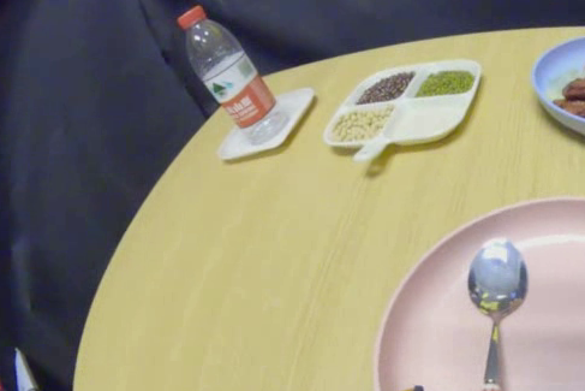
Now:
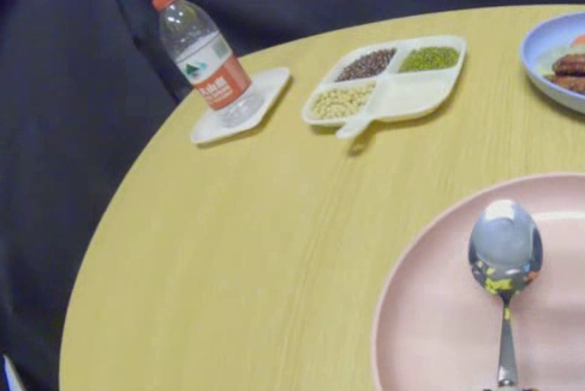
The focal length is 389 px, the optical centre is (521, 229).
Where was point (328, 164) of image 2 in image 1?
[346, 184]
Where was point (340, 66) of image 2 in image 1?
[361, 89]
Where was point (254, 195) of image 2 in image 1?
[275, 212]
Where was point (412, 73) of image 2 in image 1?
[429, 97]
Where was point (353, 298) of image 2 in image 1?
[362, 314]
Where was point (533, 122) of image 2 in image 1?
[543, 146]
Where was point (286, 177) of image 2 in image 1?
[306, 196]
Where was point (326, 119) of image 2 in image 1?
[345, 141]
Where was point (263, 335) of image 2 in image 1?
[277, 344]
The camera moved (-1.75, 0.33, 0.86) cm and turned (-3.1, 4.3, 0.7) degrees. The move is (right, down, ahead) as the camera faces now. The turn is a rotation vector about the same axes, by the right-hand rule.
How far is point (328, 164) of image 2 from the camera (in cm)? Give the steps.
Match in image 1: (346, 184)
Lens distortion: too large to triangulate
Depth: about 30.4 cm
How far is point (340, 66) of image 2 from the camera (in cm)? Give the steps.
Match in image 1: (361, 89)
Lens distortion: too large to triangulate
Depth: about 37.5 cm
